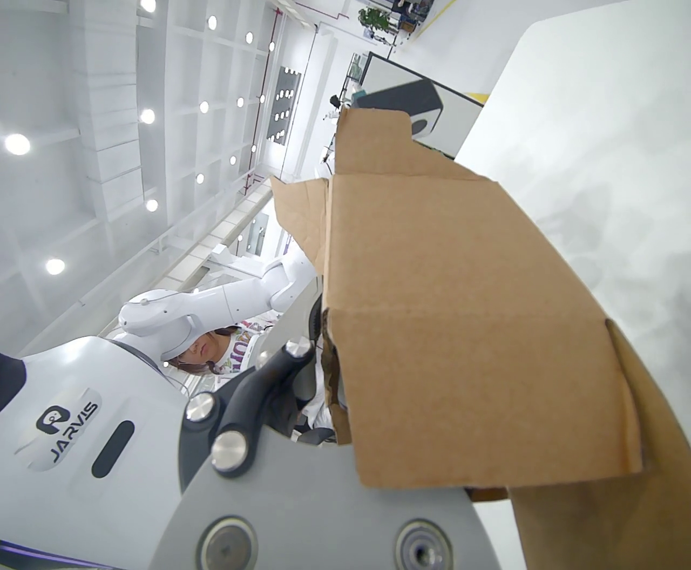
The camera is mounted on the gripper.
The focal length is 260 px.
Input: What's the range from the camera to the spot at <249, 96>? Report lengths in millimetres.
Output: 5431 millimetres
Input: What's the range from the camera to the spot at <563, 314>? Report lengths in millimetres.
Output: 61 millimetres
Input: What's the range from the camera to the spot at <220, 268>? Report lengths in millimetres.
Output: 5368 millimetres
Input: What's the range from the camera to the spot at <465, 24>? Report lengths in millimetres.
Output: 1933 millimetres
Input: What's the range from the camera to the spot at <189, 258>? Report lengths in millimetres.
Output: 5211 millimetres
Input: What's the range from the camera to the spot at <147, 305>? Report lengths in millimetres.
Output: 478 millimetres
